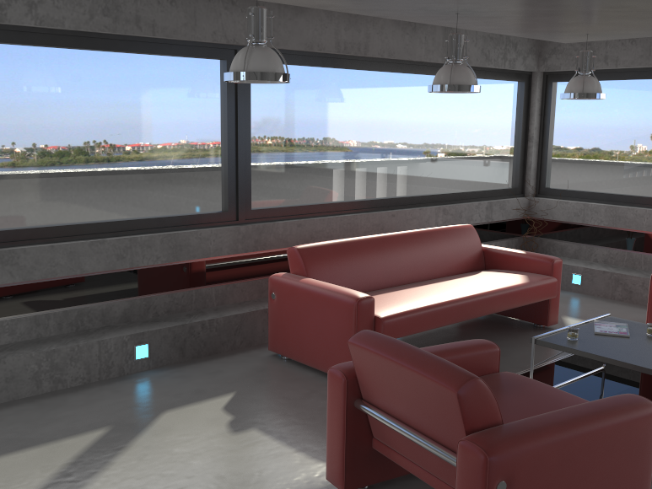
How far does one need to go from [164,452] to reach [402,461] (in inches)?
57.7

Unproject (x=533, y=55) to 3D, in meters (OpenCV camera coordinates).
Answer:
(2.43, -2.21, 8.81)

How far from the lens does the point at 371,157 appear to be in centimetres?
751

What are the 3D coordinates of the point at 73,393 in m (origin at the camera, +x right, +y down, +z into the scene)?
(-1.73, 1.02, 5.10)

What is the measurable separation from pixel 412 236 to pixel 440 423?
3.70m

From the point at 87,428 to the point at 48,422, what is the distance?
0.91 feet

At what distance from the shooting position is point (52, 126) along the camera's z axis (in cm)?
537

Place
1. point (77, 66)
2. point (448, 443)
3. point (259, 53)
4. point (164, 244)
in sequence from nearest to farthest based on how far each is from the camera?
point (448, 443), point (259, 53), point (77, 66), point (164, 244)

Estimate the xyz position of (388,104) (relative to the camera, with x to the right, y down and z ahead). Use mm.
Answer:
(628, -1411, 7563)

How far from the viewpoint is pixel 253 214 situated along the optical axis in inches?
259

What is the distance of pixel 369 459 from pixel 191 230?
2946mm

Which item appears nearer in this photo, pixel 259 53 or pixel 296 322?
pixel 259 53

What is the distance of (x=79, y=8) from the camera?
17.2ft

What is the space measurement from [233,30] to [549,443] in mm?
4345

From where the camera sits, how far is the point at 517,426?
2.97 meters

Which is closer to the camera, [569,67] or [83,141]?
[83,141]

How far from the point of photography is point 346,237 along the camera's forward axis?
7216 millimetres

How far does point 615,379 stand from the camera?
554cm

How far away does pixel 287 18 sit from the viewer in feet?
21.1

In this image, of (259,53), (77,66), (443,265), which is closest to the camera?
(259,53)

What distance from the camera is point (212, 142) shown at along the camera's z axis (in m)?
6.27

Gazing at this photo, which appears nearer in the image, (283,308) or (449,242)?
(283,308)

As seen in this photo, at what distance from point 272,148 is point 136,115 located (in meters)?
1.34
